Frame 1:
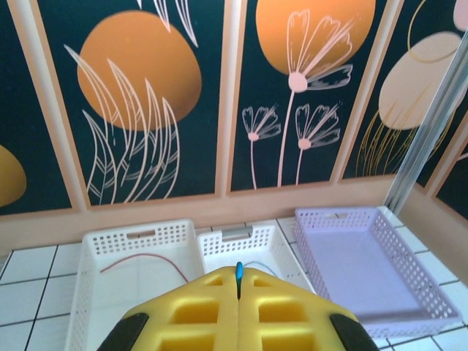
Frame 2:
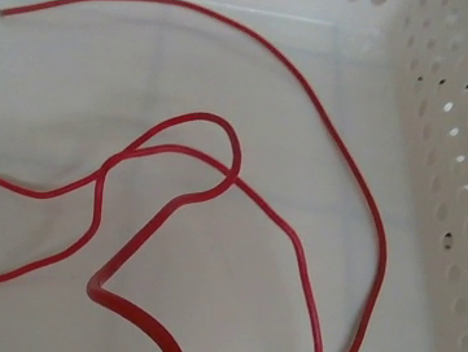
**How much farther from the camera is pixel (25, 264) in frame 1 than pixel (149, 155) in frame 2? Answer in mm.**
439

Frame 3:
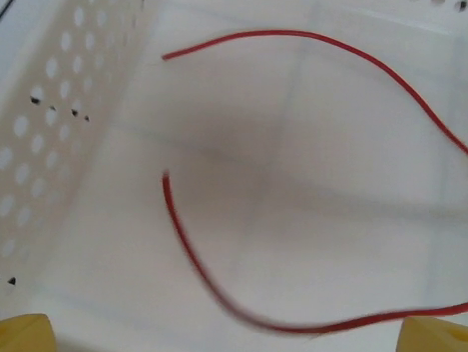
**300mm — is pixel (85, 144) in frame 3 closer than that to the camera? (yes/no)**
yes

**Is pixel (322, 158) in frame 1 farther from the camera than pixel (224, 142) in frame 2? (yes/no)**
yes

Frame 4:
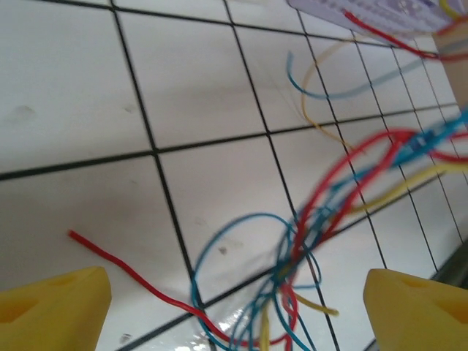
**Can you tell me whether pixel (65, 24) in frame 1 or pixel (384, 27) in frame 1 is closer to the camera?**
pixel (65, 24) in frame 1

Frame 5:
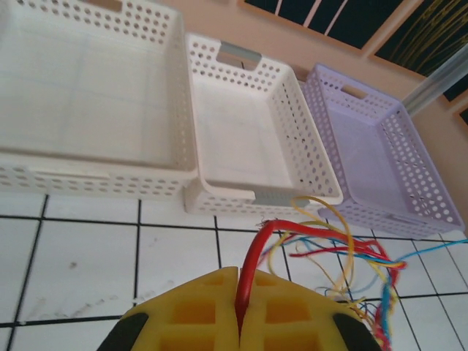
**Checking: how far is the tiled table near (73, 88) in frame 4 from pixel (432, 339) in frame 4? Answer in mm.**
189

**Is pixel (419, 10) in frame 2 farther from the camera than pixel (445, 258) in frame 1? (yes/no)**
no

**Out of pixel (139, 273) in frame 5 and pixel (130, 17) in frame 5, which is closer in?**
pixel (139, 273) in frame 5

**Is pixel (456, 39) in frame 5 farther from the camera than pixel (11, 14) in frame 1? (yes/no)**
yes

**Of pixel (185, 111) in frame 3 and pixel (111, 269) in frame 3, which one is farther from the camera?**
pixel (185, 111) in frame 3

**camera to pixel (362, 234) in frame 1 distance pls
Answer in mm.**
840

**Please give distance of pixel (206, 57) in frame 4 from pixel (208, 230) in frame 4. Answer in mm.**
131

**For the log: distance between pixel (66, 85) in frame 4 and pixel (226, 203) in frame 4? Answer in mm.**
120

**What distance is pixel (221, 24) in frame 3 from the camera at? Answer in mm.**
264

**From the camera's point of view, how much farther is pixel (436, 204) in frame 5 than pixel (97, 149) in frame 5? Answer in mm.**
175

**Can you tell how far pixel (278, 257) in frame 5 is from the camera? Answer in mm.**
398

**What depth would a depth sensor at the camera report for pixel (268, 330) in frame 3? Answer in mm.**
191

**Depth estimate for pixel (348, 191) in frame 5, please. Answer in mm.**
414

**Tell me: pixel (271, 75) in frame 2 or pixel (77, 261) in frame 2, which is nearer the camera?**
pixel (77, 261) in frame 2

